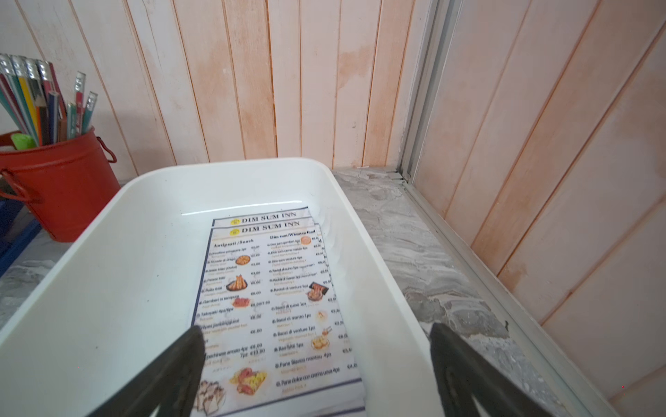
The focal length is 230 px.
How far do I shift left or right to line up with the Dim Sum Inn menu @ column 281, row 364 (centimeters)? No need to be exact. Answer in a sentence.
To line the gripper up with the Dim Sum Inn menu @ column 281, row 364, it needs to move 3 cm to the left.
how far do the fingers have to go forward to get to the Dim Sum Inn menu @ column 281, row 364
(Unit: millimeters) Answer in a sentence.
The approach-axis offset between the TCP and the Dim Sum Inn menu @ column 281, row 364 is 54 mm.
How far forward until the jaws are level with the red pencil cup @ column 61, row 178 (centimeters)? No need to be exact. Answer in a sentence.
Ignoring sideways offset, the red pencil cup @ column 61, row 178 is ahead of the fingertips along the gripper's axis by 19 cm.
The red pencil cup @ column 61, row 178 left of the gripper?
Yes.
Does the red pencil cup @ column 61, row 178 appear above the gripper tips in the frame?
Yes.
